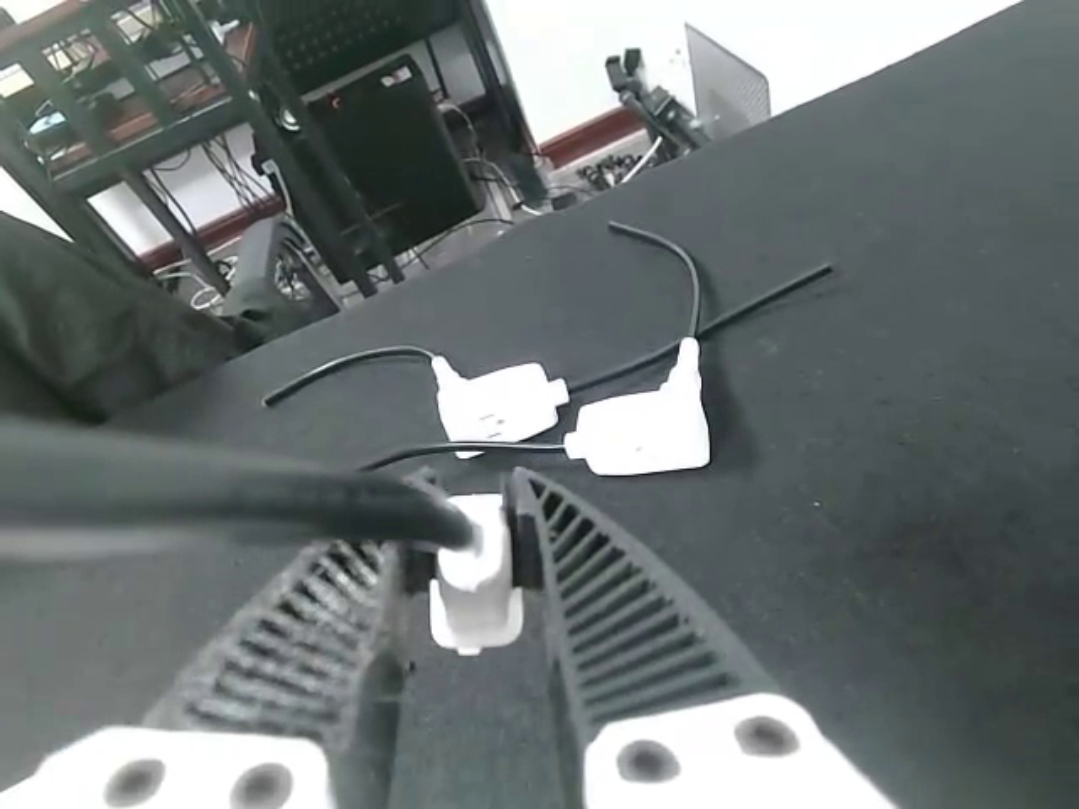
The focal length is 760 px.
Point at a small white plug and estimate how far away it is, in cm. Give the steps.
Position in the image: (477, 605)
Endpoints: (437, 574), (511, 574)
Size in pixels = 511 − 437 = 74 px
True size ≈ 1.2 cm
Depth = focal length × true size / size in pixels = 760 × 1.2 / 74 = 12.3 cm
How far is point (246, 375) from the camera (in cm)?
45.4
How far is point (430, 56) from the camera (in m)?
1.55
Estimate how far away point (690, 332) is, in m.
0.34
